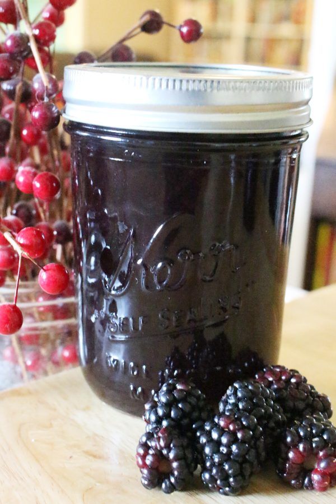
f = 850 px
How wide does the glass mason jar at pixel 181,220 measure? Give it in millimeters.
around 82 millimeters
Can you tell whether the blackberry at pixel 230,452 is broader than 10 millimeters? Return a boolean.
true
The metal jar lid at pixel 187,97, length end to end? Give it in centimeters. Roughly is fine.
around 9 centimeters
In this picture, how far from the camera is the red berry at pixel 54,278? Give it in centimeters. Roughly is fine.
around 32 centimeters
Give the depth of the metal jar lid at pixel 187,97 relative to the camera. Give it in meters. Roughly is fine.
around 0.30 meters
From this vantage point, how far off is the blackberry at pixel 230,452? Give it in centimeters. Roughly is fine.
around 30 centimeters
